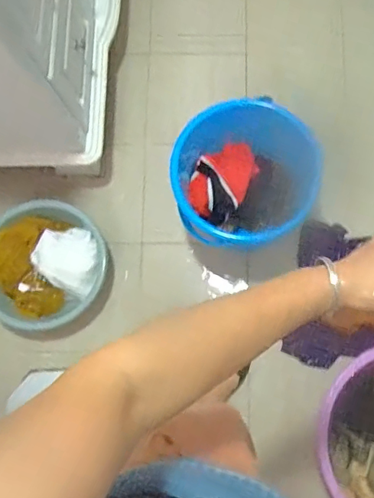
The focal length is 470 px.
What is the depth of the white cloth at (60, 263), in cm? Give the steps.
Edges: (75, 227), (75, 297)
Physical size ≈ 17.9 cm
Size in the image = 297 − 227 = 70 px
Distance = focal length × physical size / size in the image = 470 × 17.9 / 70 = 120.2 cm
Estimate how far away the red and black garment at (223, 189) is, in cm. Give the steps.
Edges: (244, 142), (202, 218)
Physical size ≈ 21.1 cm
Size in the image = √((244 − 202)² + (218 − 142)²) = 87 px
Distance = focal length × physical size / size in the image = 470 × 21.1 / 87 = 114.0 cm
